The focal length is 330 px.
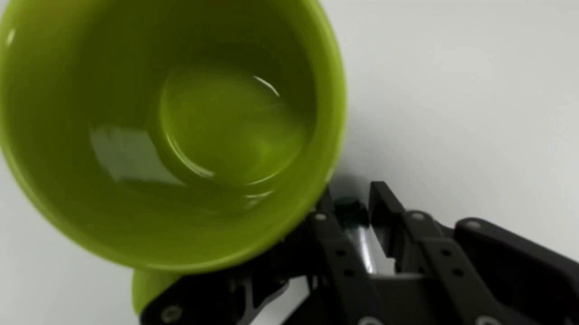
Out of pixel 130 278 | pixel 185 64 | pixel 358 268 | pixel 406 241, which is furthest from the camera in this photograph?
pixel 130 278

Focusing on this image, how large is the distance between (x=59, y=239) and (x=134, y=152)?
0.09 metres

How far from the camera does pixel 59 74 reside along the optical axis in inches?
4.27

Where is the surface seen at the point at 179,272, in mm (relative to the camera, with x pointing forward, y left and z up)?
(95, 32, -31)

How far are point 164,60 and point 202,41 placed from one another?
0.77 inches

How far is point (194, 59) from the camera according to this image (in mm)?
162

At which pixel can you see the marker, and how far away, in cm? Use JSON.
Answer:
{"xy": [351, 212], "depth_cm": 16.6}

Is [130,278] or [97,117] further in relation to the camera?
[130,278]

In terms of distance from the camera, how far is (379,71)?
17.1 cm

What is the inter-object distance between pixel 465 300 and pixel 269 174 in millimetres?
112

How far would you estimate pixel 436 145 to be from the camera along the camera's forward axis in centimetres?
17.4

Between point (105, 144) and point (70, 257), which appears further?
point (70, 257)

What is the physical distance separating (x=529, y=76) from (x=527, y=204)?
0.219ft

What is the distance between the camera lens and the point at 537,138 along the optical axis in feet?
0.57

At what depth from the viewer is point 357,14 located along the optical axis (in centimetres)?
16.7

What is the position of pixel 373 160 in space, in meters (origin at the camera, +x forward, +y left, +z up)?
(0.176, -0.043, 0.002)

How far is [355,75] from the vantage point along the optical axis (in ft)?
0.56

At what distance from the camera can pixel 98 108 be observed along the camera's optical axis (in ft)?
0.42
